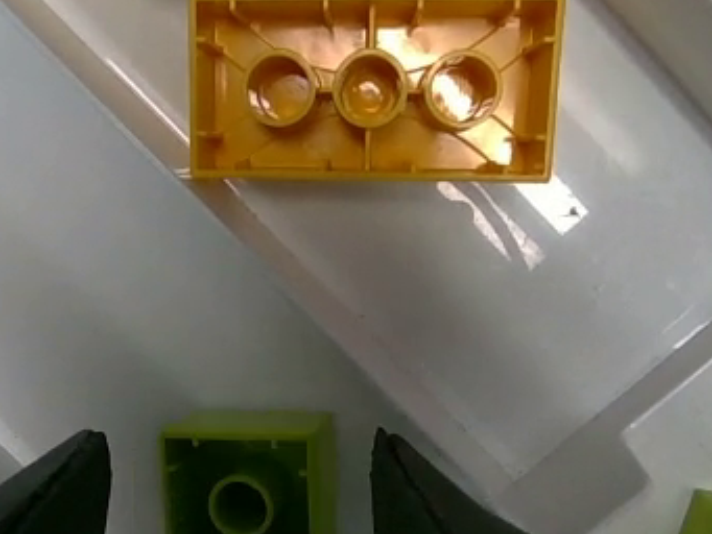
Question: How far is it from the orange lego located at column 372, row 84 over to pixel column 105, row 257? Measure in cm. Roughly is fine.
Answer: Roughly 7 centimetres

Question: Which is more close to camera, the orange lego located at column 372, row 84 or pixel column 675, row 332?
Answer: The orange lego located at column 372, row 84

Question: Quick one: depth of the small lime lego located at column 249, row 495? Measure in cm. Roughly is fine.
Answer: Roughly 16 centimetres

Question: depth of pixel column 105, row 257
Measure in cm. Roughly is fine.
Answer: Roughly 17 centimetres

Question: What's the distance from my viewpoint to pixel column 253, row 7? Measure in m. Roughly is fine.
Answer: Roughly 0.15 metres

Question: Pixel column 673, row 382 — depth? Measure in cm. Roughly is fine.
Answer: Roughly 17 centimetres

